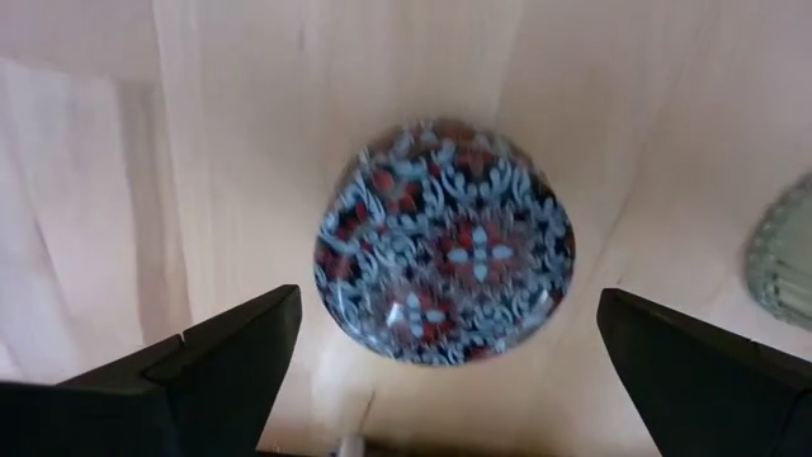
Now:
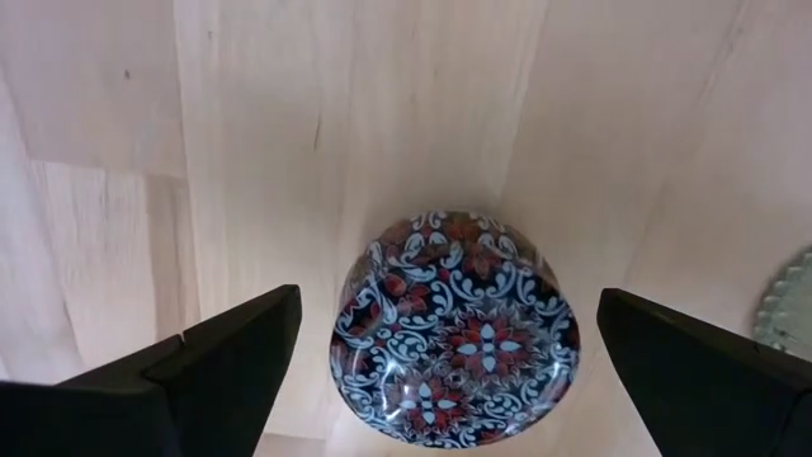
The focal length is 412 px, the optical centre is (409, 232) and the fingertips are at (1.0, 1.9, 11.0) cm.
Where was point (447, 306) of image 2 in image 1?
[438, 206]
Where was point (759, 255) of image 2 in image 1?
[761, 180]
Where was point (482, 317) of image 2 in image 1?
[475, 220]
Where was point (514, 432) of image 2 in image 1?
[503, 349]
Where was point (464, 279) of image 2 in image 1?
[457, 174]
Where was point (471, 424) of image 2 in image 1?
[460, 339]
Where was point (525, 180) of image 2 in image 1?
[521, 97]
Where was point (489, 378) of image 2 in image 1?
[479, 288]
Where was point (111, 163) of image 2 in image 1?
[80, 65]
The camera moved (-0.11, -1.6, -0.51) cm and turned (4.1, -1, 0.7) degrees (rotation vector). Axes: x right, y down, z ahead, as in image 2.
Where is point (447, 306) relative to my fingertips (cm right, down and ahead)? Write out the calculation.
Same point in image 1: (438, 206)
Lens distortion: small
With the camera's turn undone = (438, 206) rotated by (-4.1, 1, -0.7) degrees = (445, 235)
Disparity in y = 235 − 306 = -71 px
Pixels from centre = 235 − 232 = 3 px
Depth = (focal length × move down − pixels from centre × move ahead) / disparity = (412 × (-1.6) − 3 × (-0.51)) / (-71) = (-659.2 − (-1.53)) / (-71) = -657.67 / (-71) = 9.3 cm
Right of the camera = (x − centre x) × depth / focal length = (447 − 409) × 9.3 / 412 = 0.9 cm
Down from the camera = (y − centre y) × depth / focal length = (306 − 232) × 9.3 / 412 = 1.7 cm
Offset = (right, down, depth) − fingertips = (0.9, 1.7, 9.3) − (1.0, 1.9, 11.0) = (-0.1, -0.2, -1.7) cm
Would closing now pinch that exact spot? yes
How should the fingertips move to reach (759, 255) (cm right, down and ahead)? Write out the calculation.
Same point in image 1: (761, 180)
Lens distortion: small
With the camera's turn undone = (761, 180) rotated by (-4.1, 1, -0.7) degrees = (771, 205)
Disparity in y = 205 − 255 = -50 px
Pixels from centre = 205 − 232 = -27 px
Depth = (focal length × move down − pixels from centre × move ahead) / disparity = (412 × (-1.6) − (-27) × (-0.51)) / (-50) = (-659.2 − 13.77) / (-50) = -672.97 / (-50) = 13.5 cm
Right of the camera = (x − centre x) × depth / focal length = (759 − 409) × 13.5 / 412 = 11.5 cm
Down from the camera = (y − centre y) × depth / focal length = (255 − 232) × 13.5 / 412 = 0.8 cm
Offset = (right, down, depth) − fingertips = (11.5, 0.8, 13.5) − (1.0, 1.9, 11.0) = (10.5, -1.1, 2.5) cm
Would closing now pinch that exact spot? no
